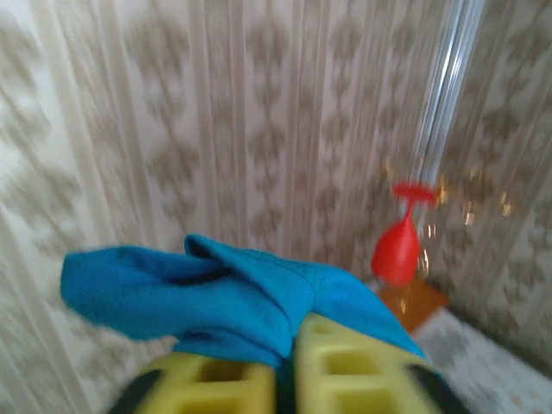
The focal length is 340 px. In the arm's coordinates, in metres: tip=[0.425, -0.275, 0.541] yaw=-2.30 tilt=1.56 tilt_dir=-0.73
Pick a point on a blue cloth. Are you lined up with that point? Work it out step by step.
Blue cloth: at (230, 302)
Spot straight below the gripper: (285, 330)
Gap right in the image ≈ -0.012 m
Gap up in the image ≈ -0.012 m (measured parallel to the ground, though from here the point appears above the landing spot)
Image right, in the arm's axes = (cos(yaw), sin(yaw)) = (cos(-2.30), sin(-2.30)) = (-0.666, -0.746)
Image up, in the arm's axes = (-sin(yaw), cos(yaw)) = (0.746, -0.666)
Move = gap right * image right + gap up * image up = -0.012 * (-0.666, -0.746) + (-0.012) * (0.746, -0.666) = (-0.001, 0.017) m
Goal = tip + move = (0.425, -0.275) + (-0.001, 0.017) = (0.424, -0.258) m
Distance to move = sqrt((-0.001)^2 + 0.017^2) = 0.017 m
Lined up (within 0.02 m)? 0.017 < 0.02, so yes
